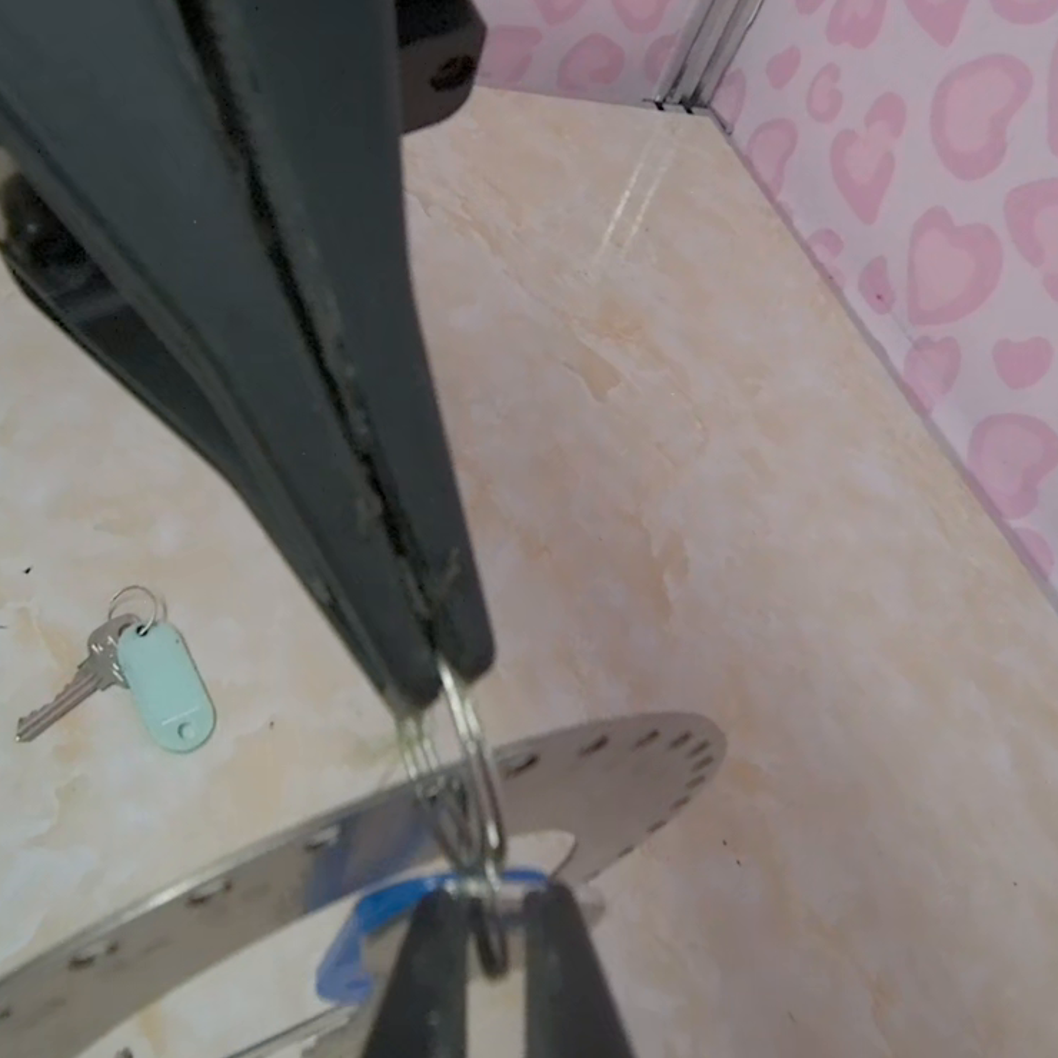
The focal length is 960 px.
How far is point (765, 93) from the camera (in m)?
0.78
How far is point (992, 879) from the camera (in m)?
0.40
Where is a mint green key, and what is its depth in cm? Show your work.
Location: (153, 659)
Edge pixels: (136, 624), (194, 748)
Span in the image = sqrt((194 - 136)^2 + (748 - 624)^2) = 137 px
True span ≈ 4.7 cm
Distance = focal length * true span / span in the image = 960 * 4.7 / 137 = 32.9 cm
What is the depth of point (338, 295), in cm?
8.2
